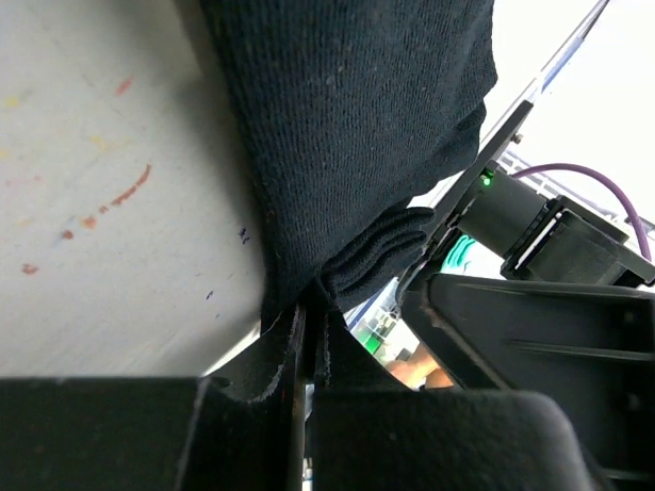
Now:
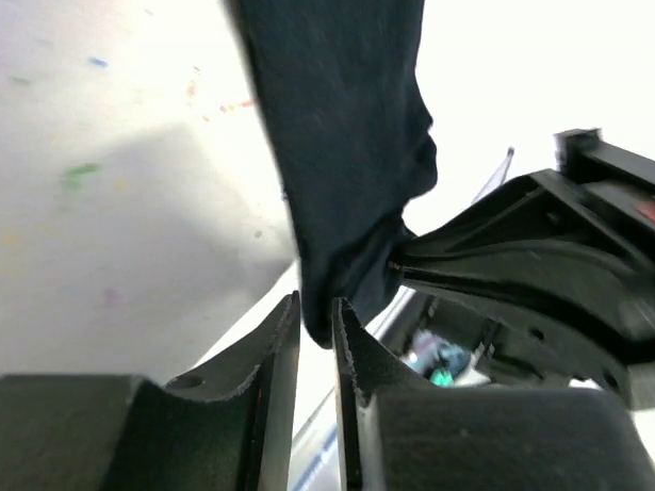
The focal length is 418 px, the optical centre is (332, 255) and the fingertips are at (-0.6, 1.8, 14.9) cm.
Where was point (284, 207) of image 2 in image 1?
[248, 249]
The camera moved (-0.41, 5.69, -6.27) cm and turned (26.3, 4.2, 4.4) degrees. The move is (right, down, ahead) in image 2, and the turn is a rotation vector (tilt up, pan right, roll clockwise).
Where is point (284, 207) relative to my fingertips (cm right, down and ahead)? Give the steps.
In image 1: (248, 249)
Lens distortion: small
Without the rotation = (248, 249) rotated by (-26.3, -4.2, -4.4) degrees = (211, 465)
Parallax in y = 465 - 207 = 258 px
Pixels from centre = 465 - 255 = 210 px
Depth = (focal length * move down - pixels from centre * move ahead) / parallax = (418 * 5.69 - 210 * (-6.27)) / 258 = (2378.42 - (-1316.7)) / 258 = 3695.12 / 258 = 14.3 cm
Right of the camera = (x - centre x) * depth / focal length = (284 - 332) * 14.3 / 418 = -1.6 cm
Down from the camera = (y - centre y) * depth / focal length = (207 - 255) * 14.3 / 418 = -1.6 cm
From the fingertips = (right, down, depth) - fingertips = (-1.6, -1.6, 14.3) - (-0.6, 1.8, 14.9) = (-1.0, -3.4, -0.6) cm
Between the fingers? no
